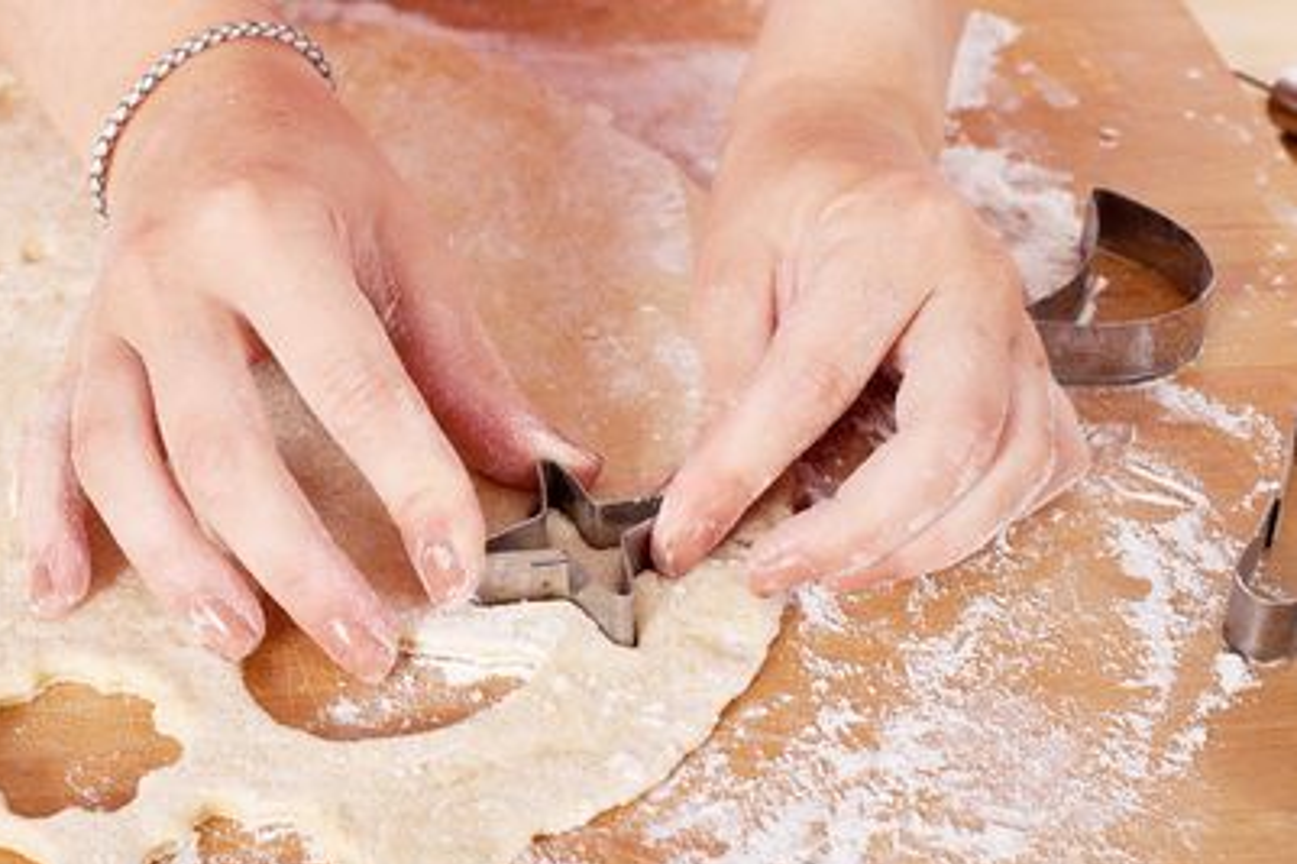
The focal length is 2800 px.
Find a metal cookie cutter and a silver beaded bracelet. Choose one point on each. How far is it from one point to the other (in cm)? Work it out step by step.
Metal cookie cutter: pixel (1263, 597), depth ~ 56.7 cm
Silver beaded bracelet: pixel (176, 66), depth ~ 61.8 cm
Offset in the image plane ~ 25.3 cm
Depth offset = 61.8 - 56.7 = 5.1 cm
Straight-line distance = sqrt(offset in the image plane**2 + depth offset**2) = sqrt(25.3**2 + 5.1**2) = 25.8 cm
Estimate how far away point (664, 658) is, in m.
0.567
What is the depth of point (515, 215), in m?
0.675
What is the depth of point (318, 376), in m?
0.553
